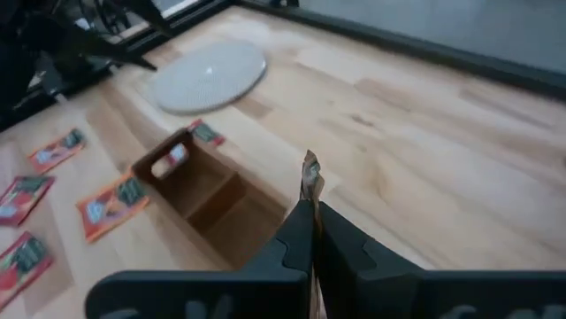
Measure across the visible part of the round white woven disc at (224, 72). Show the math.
Actual span ≈ 19.1 cm
Edge pixels: (154, 97), (265, 58)
Apparent span = √((265 − 154)² + (97 − 58)²) = 118 px
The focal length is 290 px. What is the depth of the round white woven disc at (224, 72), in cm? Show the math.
Distance from the camera = focal length × actual span / apparent span = 290 × 19.1 / 118 = 46.9 cm
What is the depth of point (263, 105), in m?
0.406
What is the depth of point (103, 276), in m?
0.280
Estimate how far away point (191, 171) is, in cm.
32.8
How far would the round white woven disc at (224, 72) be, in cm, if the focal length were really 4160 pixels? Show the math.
Distance from the camera = focal length × actual span / apparent span = 4160 × 19.1 / 118 = 673.4 cm
